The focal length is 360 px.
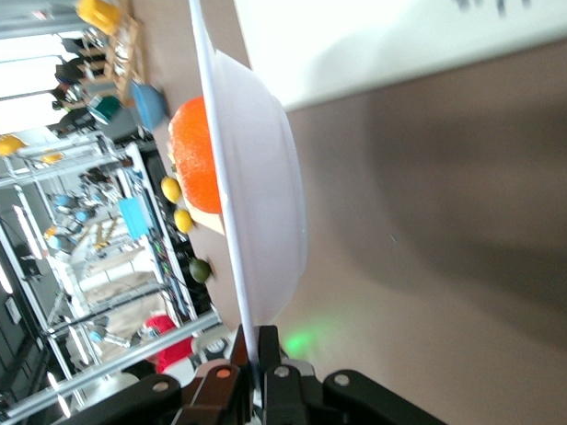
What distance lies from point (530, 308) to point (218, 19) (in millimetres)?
495

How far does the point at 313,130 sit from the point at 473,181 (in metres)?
0.189

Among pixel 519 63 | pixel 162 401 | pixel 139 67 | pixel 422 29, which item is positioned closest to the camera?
pixel 162 401

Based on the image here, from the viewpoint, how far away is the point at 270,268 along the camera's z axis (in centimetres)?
14.3

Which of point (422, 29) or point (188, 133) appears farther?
point (422, 29)

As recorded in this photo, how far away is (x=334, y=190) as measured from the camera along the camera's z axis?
38.8 cm

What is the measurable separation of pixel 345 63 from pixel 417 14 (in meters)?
0.081

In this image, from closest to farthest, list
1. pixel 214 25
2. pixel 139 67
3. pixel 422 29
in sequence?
pixel 422 29 → pixel 214 25 → pixel 139 67

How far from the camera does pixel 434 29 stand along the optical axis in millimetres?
224

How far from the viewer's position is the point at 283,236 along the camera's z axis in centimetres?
15.1

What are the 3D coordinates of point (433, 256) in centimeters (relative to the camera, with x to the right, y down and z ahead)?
(12.2, 3.6, 29.1)

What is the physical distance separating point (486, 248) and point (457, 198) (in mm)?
40

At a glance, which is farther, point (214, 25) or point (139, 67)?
point (139, 67)

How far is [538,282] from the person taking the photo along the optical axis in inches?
8.73

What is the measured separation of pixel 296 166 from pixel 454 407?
30.3cm

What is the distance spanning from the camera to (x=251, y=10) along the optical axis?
40.7 centimetres

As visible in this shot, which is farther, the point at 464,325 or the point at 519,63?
the point at 464,325

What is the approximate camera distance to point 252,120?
14.0 centimetres

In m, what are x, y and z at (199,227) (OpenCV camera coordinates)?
(-0.269, 0.048, 1.139)

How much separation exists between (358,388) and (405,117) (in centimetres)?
21.8

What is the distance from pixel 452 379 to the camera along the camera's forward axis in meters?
0.318

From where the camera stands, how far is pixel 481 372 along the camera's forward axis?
0.285 metres

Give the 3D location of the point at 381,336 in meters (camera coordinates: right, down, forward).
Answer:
(0.111, 0.140, 0.402)
